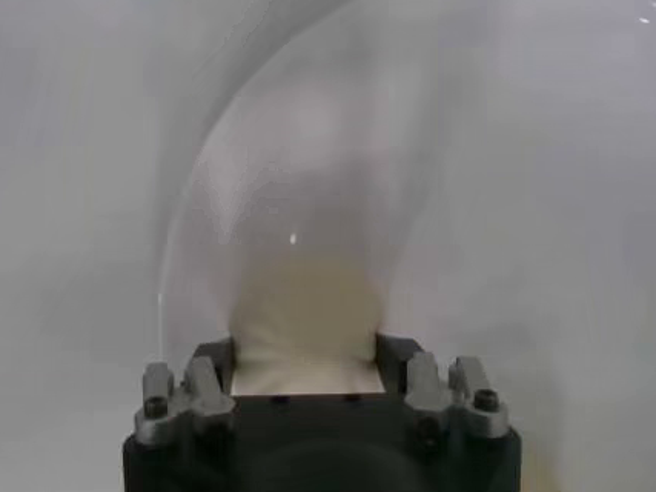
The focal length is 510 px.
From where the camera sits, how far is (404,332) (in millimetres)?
263

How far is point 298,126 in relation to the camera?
0.24 m

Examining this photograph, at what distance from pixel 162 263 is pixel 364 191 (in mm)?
108

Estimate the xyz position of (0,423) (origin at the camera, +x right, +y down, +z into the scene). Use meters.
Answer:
(-0.167, 0.091, 0.246)

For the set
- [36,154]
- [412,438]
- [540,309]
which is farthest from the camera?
[540,309]

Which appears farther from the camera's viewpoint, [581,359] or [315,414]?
[581,359]

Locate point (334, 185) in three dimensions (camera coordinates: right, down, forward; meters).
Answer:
(0.003, -0.030, 0.250)

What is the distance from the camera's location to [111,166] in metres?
0.24

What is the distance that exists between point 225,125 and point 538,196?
16.0 cm

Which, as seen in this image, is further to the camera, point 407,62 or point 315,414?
point 407,62

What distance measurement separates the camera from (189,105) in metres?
0.25

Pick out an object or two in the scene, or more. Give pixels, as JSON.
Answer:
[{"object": "steamed baozi", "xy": [306, 311]}]

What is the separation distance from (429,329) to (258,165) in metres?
0.12

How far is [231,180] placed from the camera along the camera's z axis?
23.4 cm

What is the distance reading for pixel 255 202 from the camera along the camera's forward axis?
0.24 metres

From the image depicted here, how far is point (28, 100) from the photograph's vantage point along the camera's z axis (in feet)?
0.78

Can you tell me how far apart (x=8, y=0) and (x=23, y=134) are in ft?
0.21

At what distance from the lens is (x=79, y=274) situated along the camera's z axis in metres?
0.25
